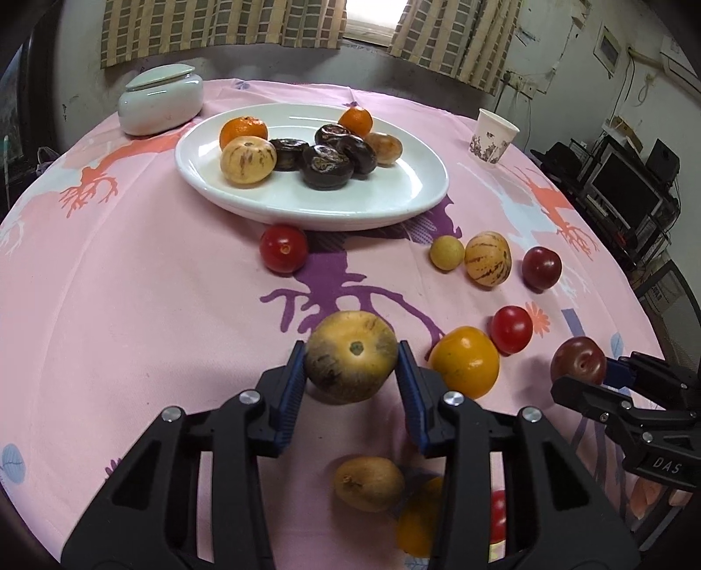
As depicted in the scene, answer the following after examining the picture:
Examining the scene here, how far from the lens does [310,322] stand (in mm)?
143

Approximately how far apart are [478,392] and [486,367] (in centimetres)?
1.3

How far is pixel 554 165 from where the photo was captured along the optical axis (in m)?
0.92

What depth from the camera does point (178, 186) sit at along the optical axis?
7.44 inches

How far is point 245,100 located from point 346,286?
37.9 centimetres

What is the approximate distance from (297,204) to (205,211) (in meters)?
0.07

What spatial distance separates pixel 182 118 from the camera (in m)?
0.27

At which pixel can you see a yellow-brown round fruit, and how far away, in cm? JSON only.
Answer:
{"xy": [351, 362], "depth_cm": 10.0}

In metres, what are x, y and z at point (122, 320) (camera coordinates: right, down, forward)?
(-0.130, 0.024, 0.111)

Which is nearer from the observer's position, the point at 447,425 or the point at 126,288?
the point at 447,425

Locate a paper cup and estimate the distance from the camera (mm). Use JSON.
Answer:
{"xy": [495, 136], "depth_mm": 322}

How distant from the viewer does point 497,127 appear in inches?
12.19

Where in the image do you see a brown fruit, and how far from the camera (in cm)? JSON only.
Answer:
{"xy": [368, 482], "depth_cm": 7.9}

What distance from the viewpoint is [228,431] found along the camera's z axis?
0.06 metres

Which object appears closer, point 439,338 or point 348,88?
point 439,338

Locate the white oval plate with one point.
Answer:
(394, 206)

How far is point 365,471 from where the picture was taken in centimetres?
8.4

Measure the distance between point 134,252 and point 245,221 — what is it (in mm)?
86

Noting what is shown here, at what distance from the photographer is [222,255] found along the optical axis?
157 millimetres

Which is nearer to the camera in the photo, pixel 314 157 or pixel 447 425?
pixel 447 425

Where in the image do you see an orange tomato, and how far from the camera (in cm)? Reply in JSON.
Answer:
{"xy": [465, 362], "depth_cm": 11.3}

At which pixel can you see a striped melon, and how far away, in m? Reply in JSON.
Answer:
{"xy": [487, 259], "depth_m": 0.172}

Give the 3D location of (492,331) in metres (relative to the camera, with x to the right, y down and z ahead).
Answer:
(0.092, 0.034, 0.155)
